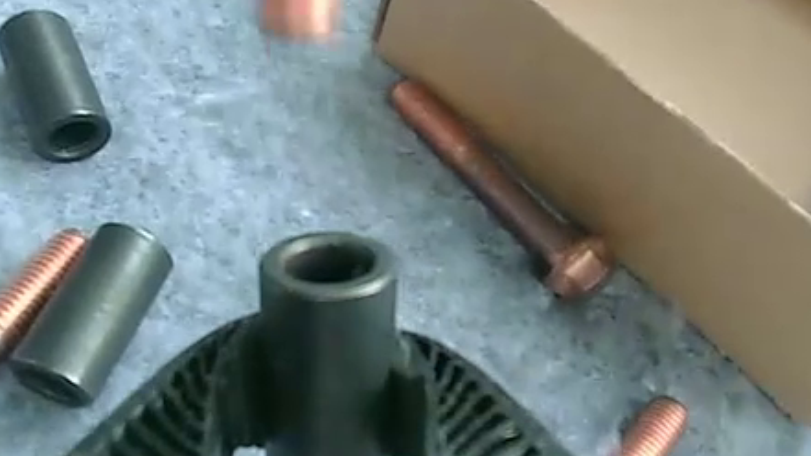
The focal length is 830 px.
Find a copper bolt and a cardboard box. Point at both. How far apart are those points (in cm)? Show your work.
Copper bolt: pixel (576, 265), depth ≈ 19.2 cm
Cardboard box: pixel (679, 0), depth ≈ 27.9 cm
Gap across the image ≈ 9.7 cm
Depth gap = 27.9 − 19.2 = 8.7 cm
Straight-line distance = √(gap across the image² + depth gap²) = √(9.7² + 8.7²) = 13.0 cm
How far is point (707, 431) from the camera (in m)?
0.192
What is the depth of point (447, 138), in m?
0.216
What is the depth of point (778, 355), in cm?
19.1
